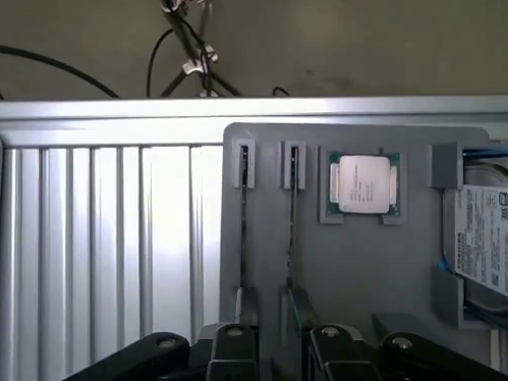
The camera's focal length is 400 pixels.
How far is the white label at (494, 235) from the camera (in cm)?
23.9
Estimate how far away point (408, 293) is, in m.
0.304
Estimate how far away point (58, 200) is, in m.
0.313
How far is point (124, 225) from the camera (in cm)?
31.3
